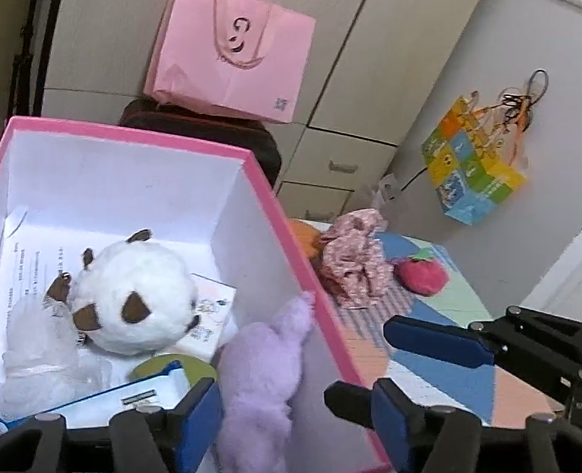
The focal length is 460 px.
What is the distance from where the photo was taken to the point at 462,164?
40.77 inches

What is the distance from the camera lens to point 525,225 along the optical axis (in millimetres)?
976

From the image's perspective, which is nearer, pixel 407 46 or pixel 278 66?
pixel 278 66

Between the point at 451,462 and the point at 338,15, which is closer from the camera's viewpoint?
the point at 451,462

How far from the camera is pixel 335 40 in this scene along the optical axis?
1.090 m

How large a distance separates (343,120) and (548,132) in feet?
1.853

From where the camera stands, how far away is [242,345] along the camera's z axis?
0.282 metres

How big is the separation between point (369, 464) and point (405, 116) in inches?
49.53

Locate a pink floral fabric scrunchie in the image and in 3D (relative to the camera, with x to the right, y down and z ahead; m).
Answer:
(358, 257), at (0.068, 0.020, 0.464)

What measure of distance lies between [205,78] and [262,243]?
0.660 m

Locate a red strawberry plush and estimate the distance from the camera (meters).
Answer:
[421,274], 0.512 meters

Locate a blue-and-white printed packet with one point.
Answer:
(113, 405)

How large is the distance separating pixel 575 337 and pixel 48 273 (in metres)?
0.363

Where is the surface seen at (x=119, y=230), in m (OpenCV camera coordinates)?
(-0.153, -0.007, 0.395)

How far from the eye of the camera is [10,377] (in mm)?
223

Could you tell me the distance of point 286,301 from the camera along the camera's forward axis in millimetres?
312

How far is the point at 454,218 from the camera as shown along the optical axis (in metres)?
1.183

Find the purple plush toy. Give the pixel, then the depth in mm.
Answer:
(260, 386), 263 mm

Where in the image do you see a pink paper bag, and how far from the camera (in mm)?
(234,59), 912 mm

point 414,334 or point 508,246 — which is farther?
point 508,246

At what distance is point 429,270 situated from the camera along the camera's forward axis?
51.3 cm

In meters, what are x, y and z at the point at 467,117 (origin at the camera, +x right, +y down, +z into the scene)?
(0.430, -0.299, 1.052)

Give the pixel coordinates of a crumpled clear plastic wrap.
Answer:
[44,356]
